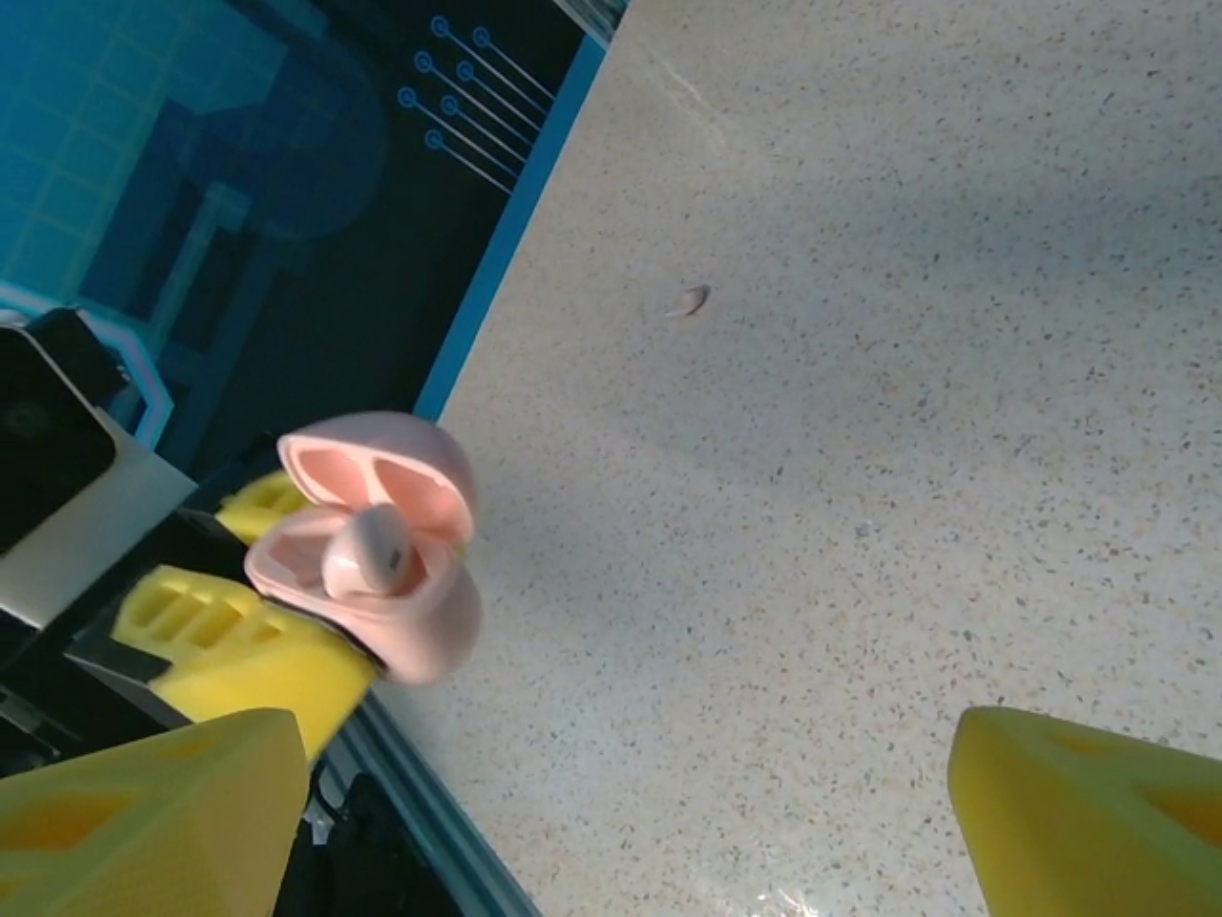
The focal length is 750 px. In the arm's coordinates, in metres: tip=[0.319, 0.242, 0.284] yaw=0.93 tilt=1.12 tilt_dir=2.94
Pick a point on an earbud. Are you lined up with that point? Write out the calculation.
Earbud: at (367, 558)
Where the gripper would land if lowered vertically: (1122, 818)
Offset right in the picture ≈ -0.045 m
Offset up in the picture ≈ 0.032 m
Picture right, in the arm's axes = (cos(yaw), sin(yaw)) = (cos(0.93), sin(0.93)) = (0.598, 0.802)
Picture up, in the arm's axes = (-sin(yaw), cos(yaw)) = (-0.802, 0.598)
Move = offset right × picture right + offset up × picture up = -0.045 × (0.598, 0.802) + 0.032 × (-0.802, 0.598) = (-0.053, -0.017) m
Goal = tip + move = (0.319, 0.242) + (-0.053, -0.017) = (0.266, 0.225) m
Distance to move = √((-0.053)² + (-0.017)²) = 0.056 m
Lined up (within 0.02 m)? 0.056 ≥ 0.02, so no
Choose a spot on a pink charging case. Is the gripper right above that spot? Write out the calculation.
Pink charging case: at (354, 463)
Where the gripper would land if lowered vertically: (1122, 818)
Offset right in the picture ≈ -0.056 m
Offset up in the picture ≈ 0.055 m
Picture right, in the arm's axes = (cos(yaw), sin(yaw)) = (cos(0.93), sin(0.93)) = (0.598, 0.802)
Picture up, in the arm's axes = (-sin(yaw), cos(yaw)) = (-0.802, 0.598)
Move = offset right × picture right + offset up × picture up = -0.056 × (0.598, 0.802) + 0.055 × (-0.802, 0.598) = (-0.078, -0.012) m
Goal = tip + move = (0.319, 0.242) + (-0.078, -0.012) = (0.241, 0.230) m
Distance to move = √((-0.078)² + (-0.012)²) = 0.079 m
Lined up (within 0.02 m)? 0.079 ≥ 0.02, so no
